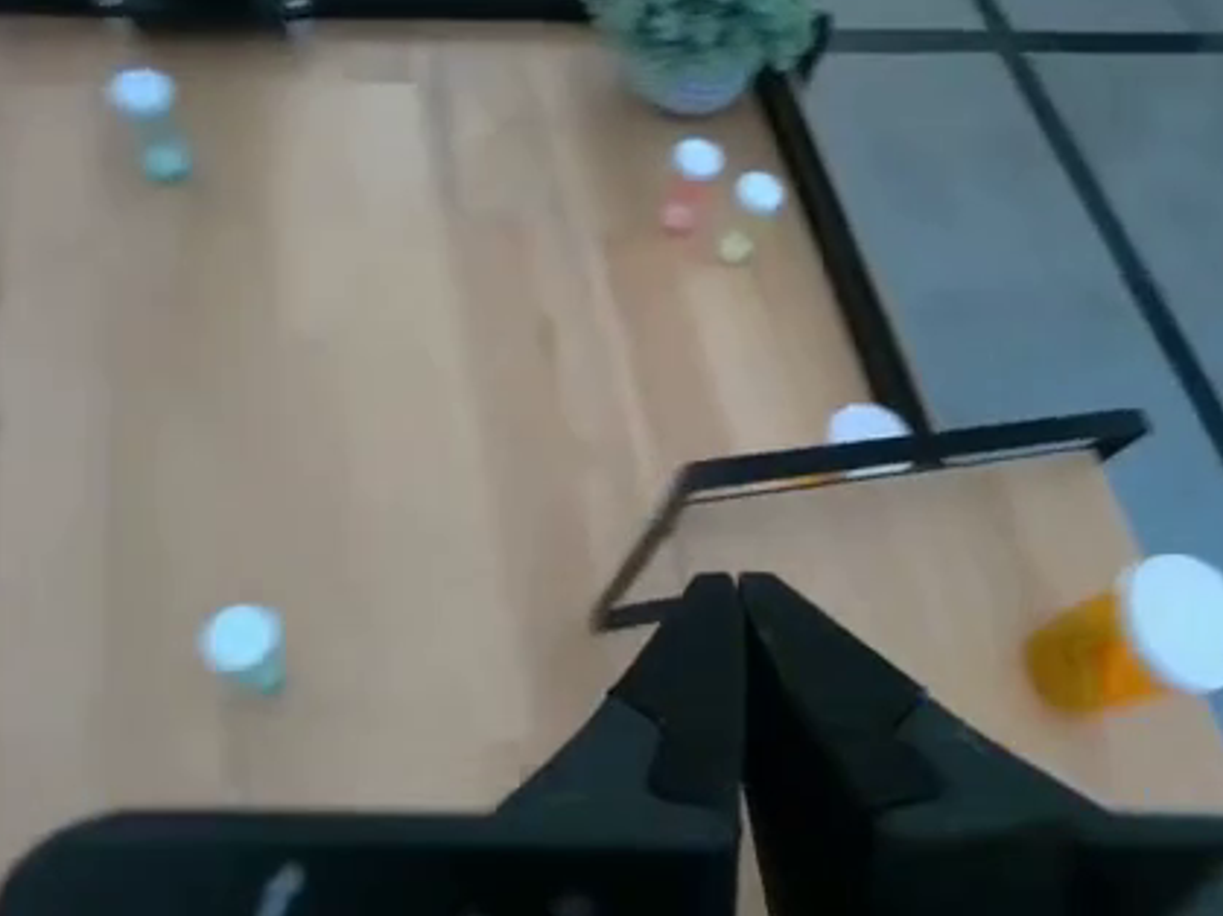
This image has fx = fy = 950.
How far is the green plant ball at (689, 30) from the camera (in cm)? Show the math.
Real size ≈ 13.3 cm
Endpoints: (602, 30), (815, 30)
Size in the image = 815 − 602 = 213 px
Distance from the camera = focal length × real size / size in the image = 950 × 13.3 / 213 = 59.3 cm
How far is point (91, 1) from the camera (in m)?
0.58
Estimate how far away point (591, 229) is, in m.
0.59
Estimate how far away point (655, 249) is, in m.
0.60
